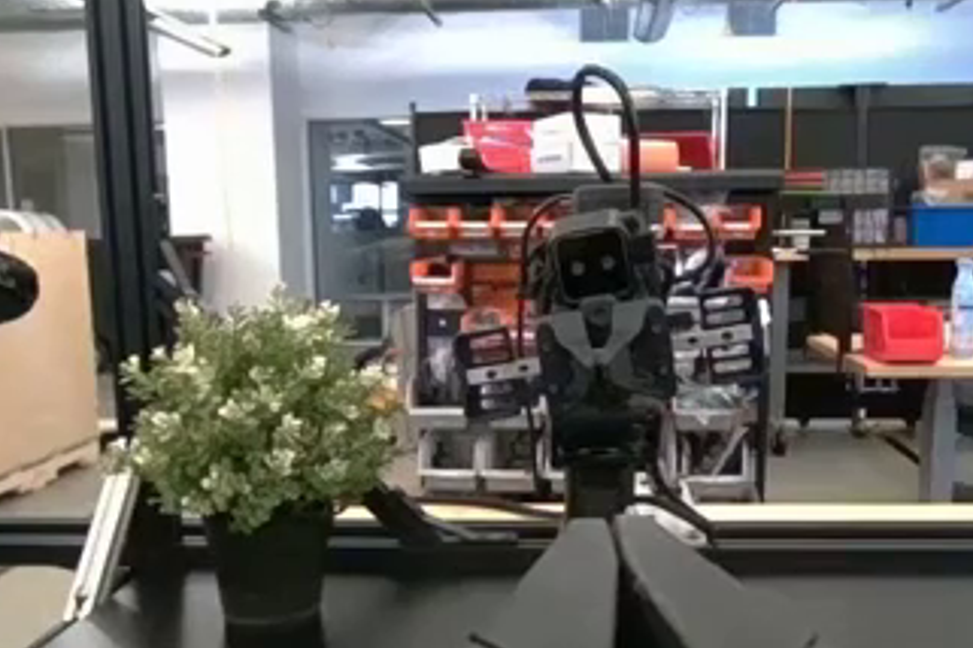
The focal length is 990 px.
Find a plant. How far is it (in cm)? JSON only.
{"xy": [259, 440], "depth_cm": 56.8}
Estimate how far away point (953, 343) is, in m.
2.245
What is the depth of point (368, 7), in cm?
480.8
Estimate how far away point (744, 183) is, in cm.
214.0
